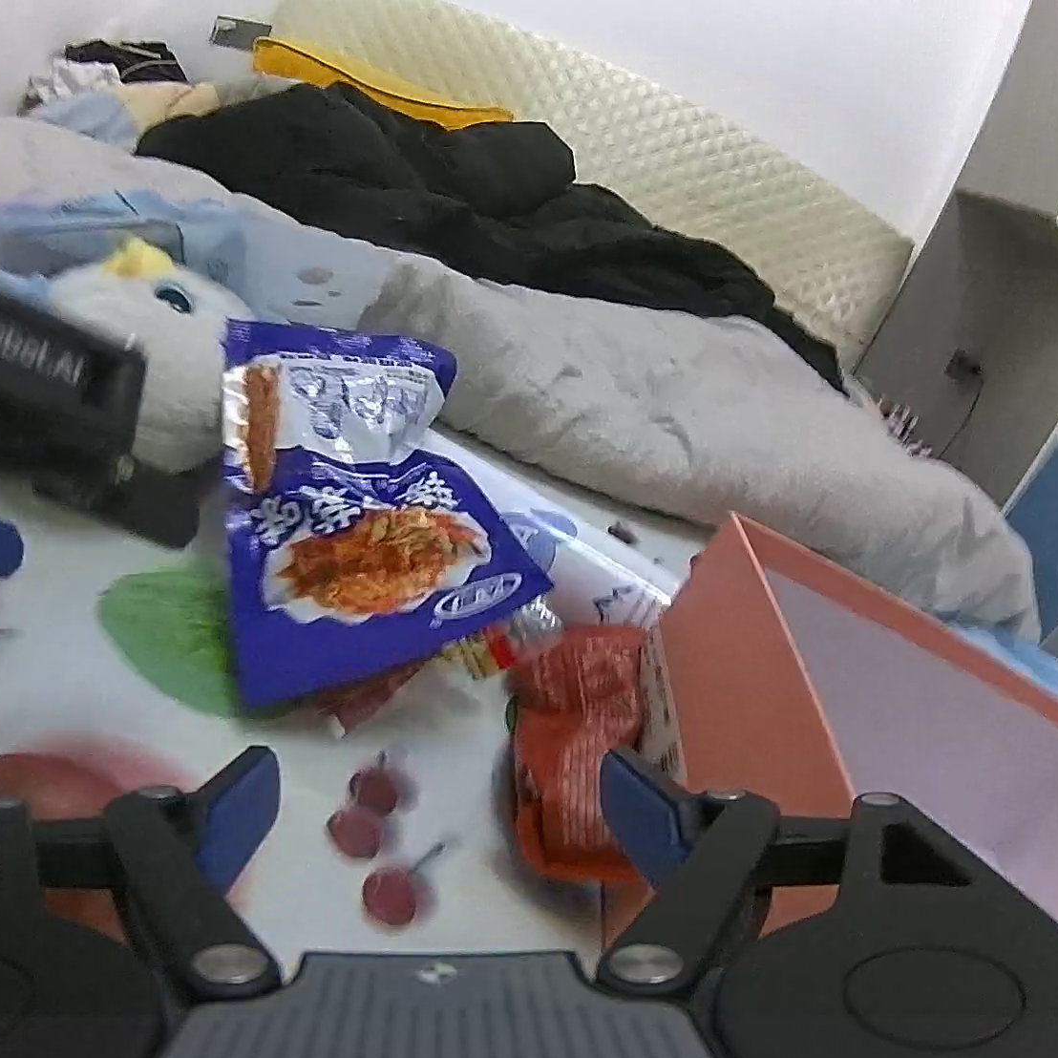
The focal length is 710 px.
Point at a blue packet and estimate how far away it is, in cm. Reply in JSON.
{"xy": [368, 554], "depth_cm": 28.0}
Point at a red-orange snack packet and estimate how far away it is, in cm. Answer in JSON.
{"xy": [580, 691], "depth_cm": 29.4}
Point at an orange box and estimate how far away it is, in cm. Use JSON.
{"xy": [797, 683], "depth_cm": 18.0}
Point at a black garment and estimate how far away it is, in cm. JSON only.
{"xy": [553, 243], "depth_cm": 64.5}
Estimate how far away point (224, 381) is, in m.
0.30
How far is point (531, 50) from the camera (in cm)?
136.7
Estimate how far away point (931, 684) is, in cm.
29.9
